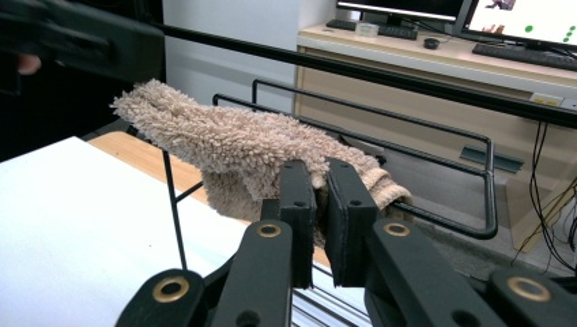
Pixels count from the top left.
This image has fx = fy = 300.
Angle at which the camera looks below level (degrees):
33°
